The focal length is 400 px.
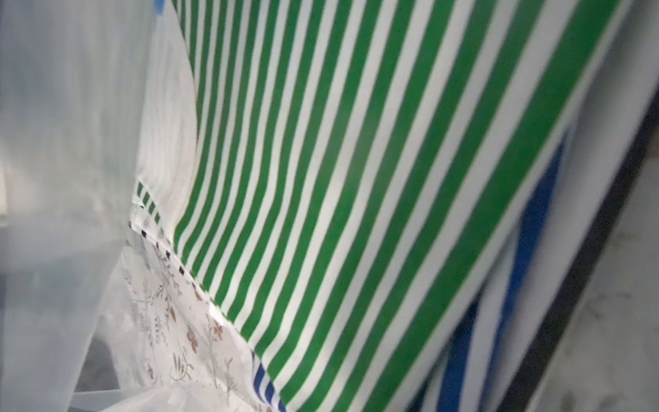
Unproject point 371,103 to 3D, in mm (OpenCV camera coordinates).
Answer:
(10, -21, 93)

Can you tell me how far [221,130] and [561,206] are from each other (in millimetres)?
112

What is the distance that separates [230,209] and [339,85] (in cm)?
6.6

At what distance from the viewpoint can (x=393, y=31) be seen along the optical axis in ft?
0.282

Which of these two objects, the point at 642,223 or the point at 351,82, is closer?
the point at 642,223

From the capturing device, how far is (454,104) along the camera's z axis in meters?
0.078

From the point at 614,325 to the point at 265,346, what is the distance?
100 mm

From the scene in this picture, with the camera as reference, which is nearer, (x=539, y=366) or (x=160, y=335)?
(x=539, y=366)

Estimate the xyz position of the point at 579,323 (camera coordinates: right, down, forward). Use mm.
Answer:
(52, 23, 80)

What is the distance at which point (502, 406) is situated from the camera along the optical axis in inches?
3.14

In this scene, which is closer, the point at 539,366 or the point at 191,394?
the point at 539,366

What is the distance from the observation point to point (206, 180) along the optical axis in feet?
0.515

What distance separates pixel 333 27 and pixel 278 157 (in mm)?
39

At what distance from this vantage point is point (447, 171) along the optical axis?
8.0 cm

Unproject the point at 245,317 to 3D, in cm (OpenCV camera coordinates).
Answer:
(-3.0, 3.8, 14.2)

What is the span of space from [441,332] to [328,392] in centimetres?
4.4

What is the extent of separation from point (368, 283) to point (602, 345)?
5.1 centimetres

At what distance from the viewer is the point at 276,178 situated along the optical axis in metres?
0.124

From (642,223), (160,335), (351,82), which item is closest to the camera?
(642,223)

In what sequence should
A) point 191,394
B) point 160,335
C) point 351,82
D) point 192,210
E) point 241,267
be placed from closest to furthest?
point 351,82, point 241,267, point 192,210, point 191,394, point 160,335

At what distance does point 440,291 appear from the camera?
8.3 centimetres

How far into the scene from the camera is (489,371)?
0.078m

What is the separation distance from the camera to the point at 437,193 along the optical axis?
0.269 feet
